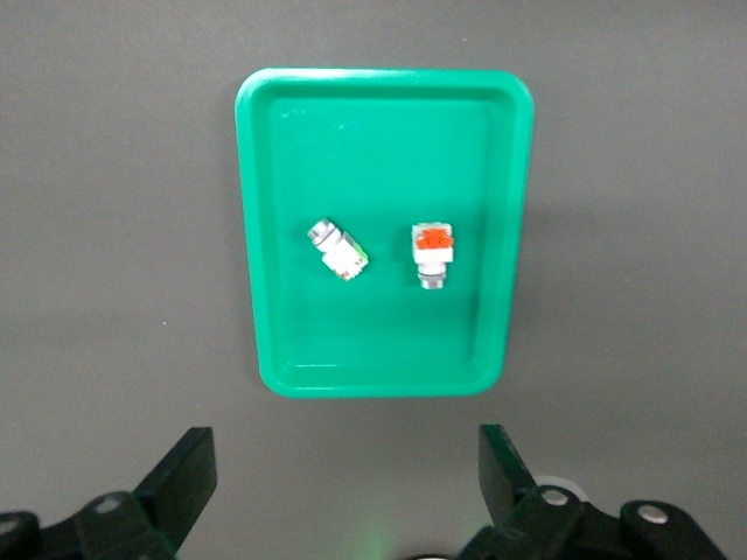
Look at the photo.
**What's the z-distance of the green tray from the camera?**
Close to 43.6cm.

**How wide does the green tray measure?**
My estimate is 26.2cm.

